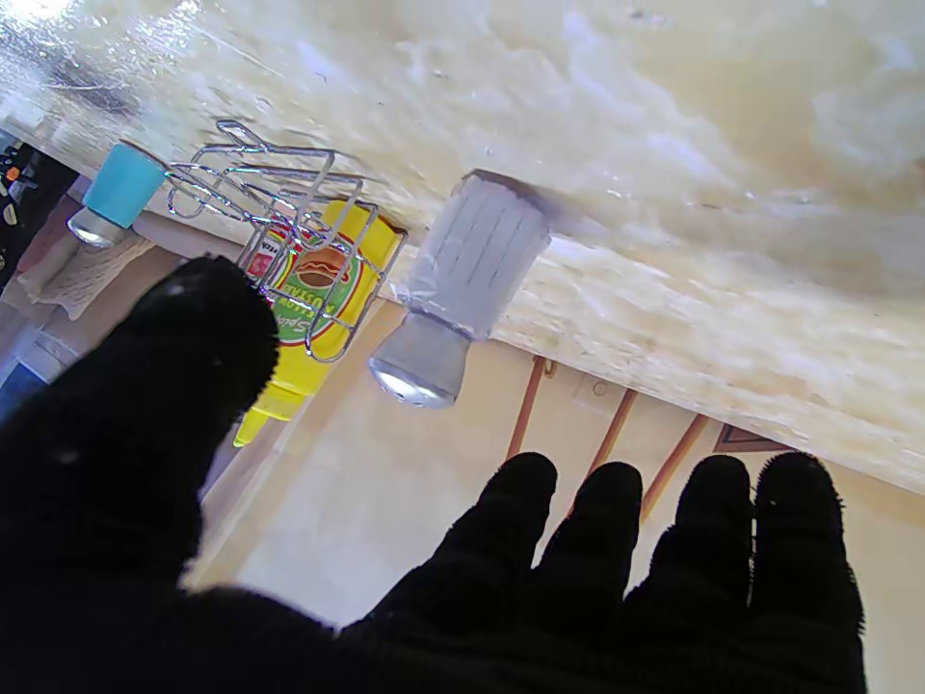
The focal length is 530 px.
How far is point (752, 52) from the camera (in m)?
0.11
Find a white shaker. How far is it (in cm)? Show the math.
Pixel: (474, 261)
Edges: (412, 263), (499, 315)
Size in pixels = √((499 − 412)² + (315 − 263)²) = 101 px
Real size ≈ 3.9 cm
Distance = focal length × real size / size in pixels = 530 × 3.9 / 101 = 20.5 cm
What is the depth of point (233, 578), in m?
0.53
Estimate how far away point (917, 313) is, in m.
0.17
